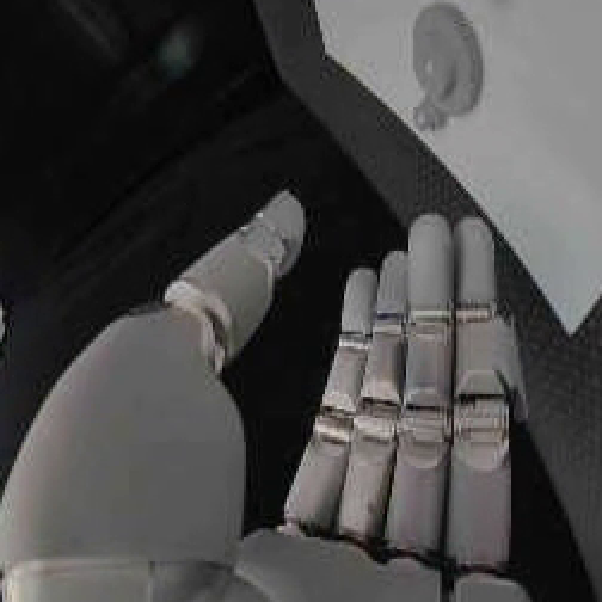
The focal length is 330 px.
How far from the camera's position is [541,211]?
15.0cm

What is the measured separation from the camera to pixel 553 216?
142mm

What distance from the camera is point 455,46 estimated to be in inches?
5.98

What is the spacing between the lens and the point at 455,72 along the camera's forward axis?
161mm

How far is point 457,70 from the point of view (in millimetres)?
158

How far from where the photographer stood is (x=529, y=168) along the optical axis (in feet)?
0.486
